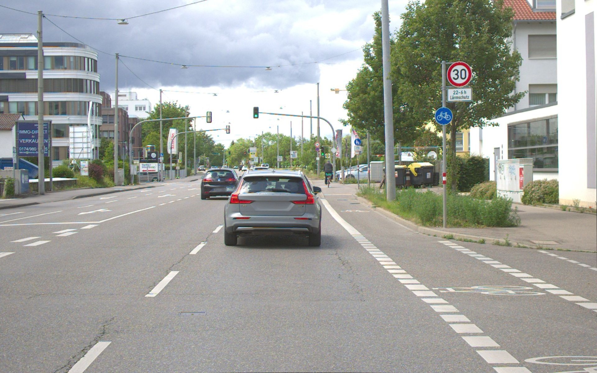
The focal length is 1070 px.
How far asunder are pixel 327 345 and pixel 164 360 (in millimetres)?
1450

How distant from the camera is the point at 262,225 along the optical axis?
19166mm

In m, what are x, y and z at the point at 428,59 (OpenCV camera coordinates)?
(3.51, -3.27, 28.37)

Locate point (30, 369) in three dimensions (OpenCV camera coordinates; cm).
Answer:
(-196, 137, 786)

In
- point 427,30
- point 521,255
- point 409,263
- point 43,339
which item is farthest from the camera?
point 427,30

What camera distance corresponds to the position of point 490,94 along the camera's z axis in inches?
1193

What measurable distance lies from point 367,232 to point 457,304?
13.4 metres

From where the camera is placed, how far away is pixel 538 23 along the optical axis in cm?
5838

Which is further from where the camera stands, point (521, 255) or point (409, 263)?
point (521, 255)

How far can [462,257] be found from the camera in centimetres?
1794

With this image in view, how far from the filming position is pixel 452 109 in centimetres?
2504

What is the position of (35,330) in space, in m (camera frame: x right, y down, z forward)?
(-2.37, 1.34, 9.71)

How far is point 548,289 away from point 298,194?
22.0 ft

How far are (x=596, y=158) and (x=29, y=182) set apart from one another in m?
33.8

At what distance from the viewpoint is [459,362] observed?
27.6 ft

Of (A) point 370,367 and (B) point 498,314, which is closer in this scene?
(A) point 370,367

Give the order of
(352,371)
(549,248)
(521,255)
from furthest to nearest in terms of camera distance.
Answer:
(549,248) > (521,255) > (352,371)

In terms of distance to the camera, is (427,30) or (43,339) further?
(427,30)

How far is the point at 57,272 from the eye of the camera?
48.6ft

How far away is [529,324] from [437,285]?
3.27 metres

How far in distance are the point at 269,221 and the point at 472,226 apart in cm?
783

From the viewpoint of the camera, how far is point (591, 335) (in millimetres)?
9622

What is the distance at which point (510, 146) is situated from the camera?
49811 mm
